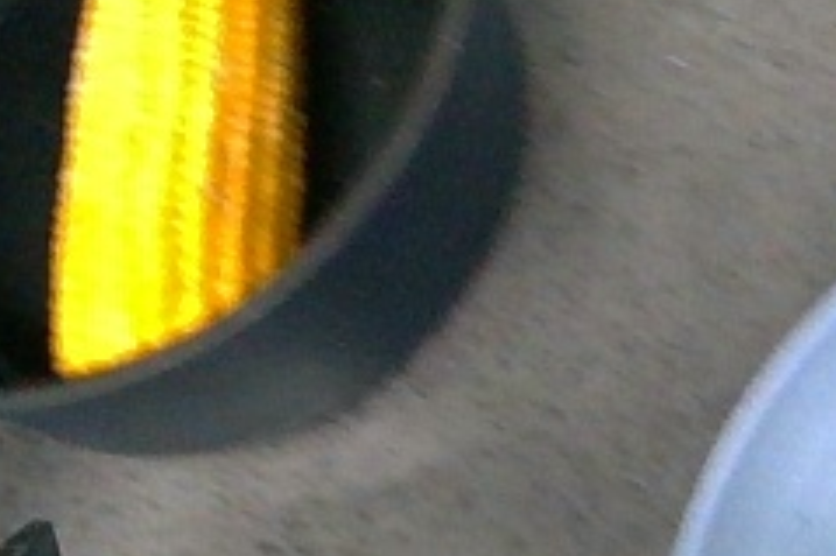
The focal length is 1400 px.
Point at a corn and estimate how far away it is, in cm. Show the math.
Position in the image: (187, 127)
Opposite edges: (71, 74), (297, 94)
Apparent size = √((297 - 71)² + (94 - 74)²) = 227 px
Physical size ≈ 4.9 cm
Depth = focal length × physical size / apparent size = 1400 × 4.9 / 227 = 30.2 cm
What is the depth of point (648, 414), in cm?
29.7
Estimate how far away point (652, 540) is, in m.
0.29
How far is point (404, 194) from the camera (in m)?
0.24
